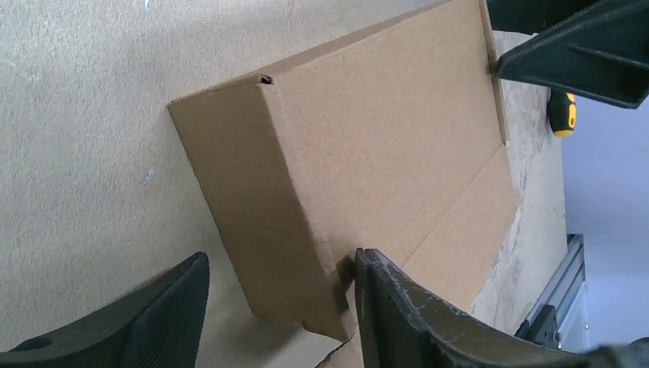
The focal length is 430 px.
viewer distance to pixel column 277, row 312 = 6 inches
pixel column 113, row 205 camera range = 5 inches
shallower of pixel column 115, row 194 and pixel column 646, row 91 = pixel column 115, row 194
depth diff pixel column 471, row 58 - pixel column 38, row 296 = 4 inches
